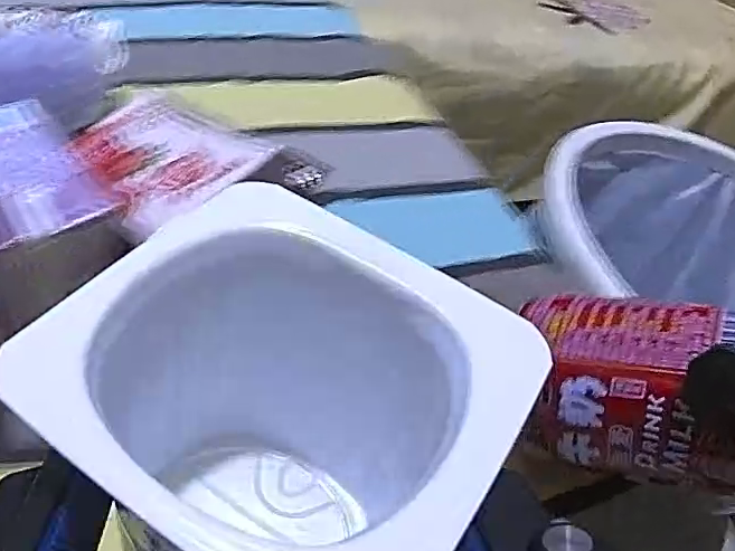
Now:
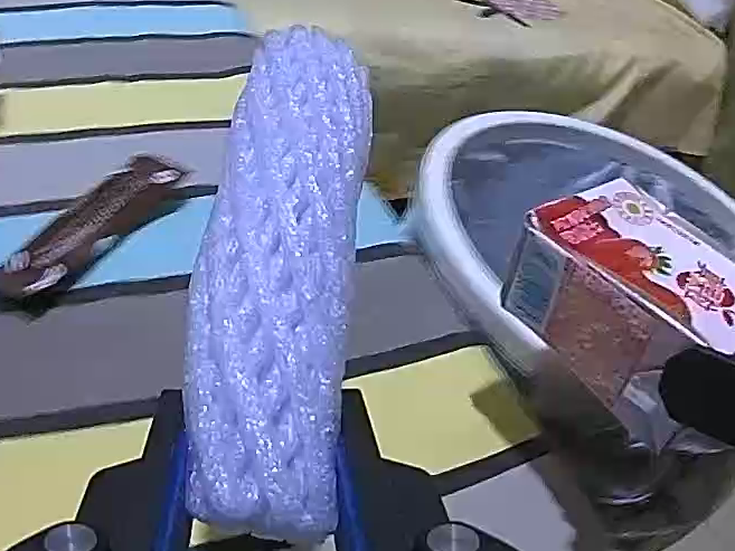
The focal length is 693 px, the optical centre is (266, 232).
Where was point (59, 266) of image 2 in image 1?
hidden
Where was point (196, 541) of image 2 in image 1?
out of view
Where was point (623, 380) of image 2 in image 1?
moved
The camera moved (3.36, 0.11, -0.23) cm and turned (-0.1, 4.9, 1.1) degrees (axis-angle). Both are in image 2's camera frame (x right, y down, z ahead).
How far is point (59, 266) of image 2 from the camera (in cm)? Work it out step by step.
Same point in image 1: hidden, so can't triangulate
Depth ≈ 23.1 cm
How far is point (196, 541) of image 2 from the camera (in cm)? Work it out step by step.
Same point in image 1: out of view, so can't triangulate
Depth ≈ 17.2 cm
